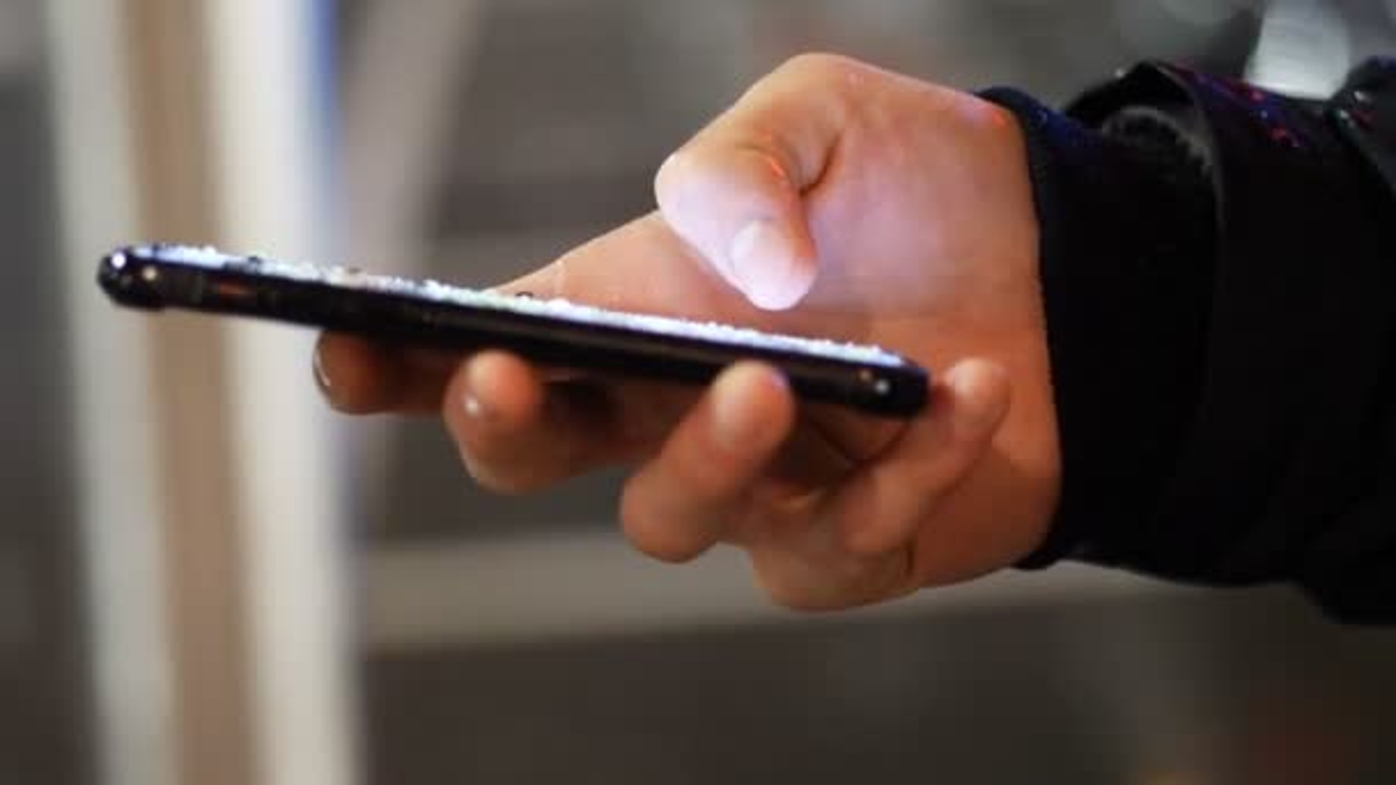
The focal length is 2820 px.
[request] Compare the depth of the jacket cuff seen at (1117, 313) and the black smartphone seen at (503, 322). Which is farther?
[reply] The jacket cuff.
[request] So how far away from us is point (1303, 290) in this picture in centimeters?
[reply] Approximately 54.8 centimeters.
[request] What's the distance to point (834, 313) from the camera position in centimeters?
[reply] Approximately 56.9 centimeters.
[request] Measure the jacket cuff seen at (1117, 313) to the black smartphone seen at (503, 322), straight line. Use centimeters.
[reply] Approximately 15.9 centimeters.
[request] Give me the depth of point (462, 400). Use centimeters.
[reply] Approximately 45.7 centimeters.
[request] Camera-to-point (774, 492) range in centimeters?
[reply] Approximately 52.3 centimeters.
